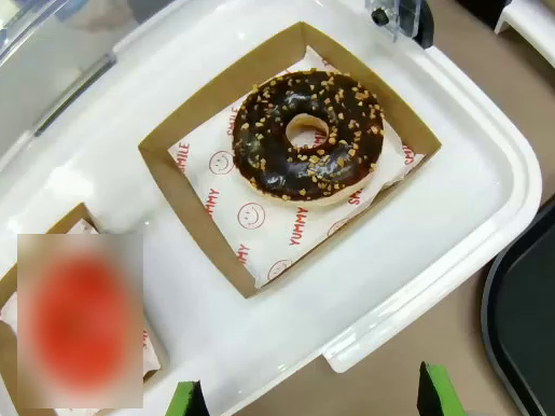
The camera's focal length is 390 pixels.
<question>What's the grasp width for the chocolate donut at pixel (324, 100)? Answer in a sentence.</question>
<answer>The chocolate donut at pixel (324, 100) is approximately 89 mm in width.</answer>
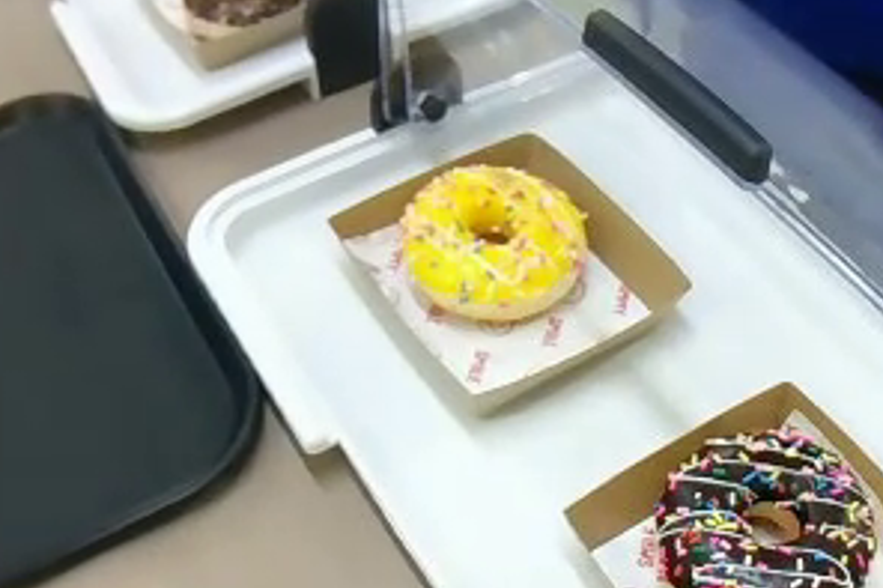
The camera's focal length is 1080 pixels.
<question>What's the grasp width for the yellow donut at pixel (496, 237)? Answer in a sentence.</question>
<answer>The yellow donut at pixel (496, 237) is approximately 89 mm in width.</answer>
